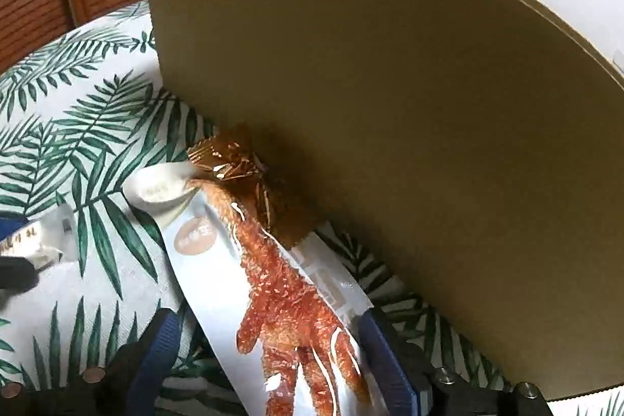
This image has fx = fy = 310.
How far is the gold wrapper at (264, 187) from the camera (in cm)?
13.9
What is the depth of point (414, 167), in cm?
9.1
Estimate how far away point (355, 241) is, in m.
0.145
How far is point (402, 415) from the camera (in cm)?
6.8
